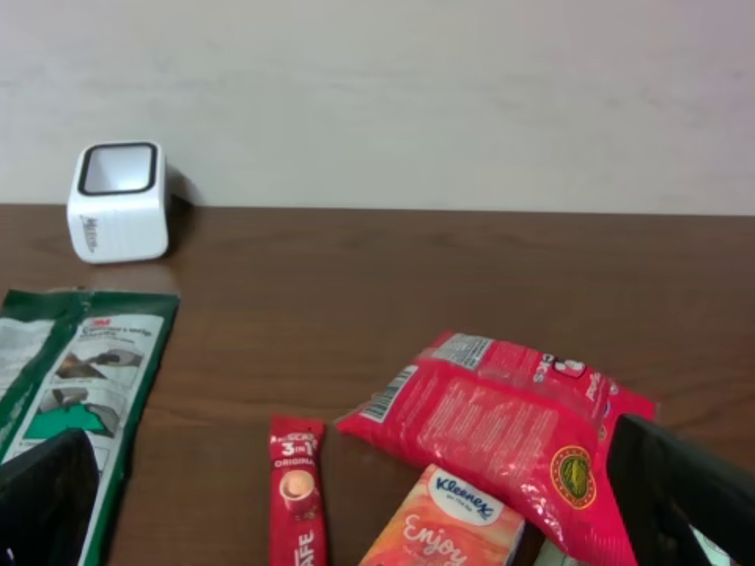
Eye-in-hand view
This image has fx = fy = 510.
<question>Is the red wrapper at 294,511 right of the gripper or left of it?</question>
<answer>left</answer>
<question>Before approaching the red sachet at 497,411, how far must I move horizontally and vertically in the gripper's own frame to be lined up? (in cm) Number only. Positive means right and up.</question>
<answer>+8.4, -10.7</answer>
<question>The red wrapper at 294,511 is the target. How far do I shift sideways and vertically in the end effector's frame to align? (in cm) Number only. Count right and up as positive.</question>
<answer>-2.4, -14.2</answer>
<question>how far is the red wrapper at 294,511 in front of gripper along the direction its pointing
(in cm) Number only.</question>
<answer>11.4</answer>
